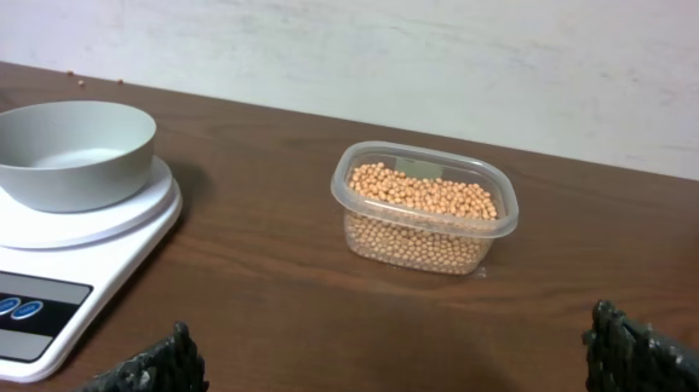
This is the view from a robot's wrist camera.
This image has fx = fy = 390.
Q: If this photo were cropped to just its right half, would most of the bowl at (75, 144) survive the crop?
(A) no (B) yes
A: A
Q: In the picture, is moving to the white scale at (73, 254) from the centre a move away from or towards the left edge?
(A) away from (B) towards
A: B
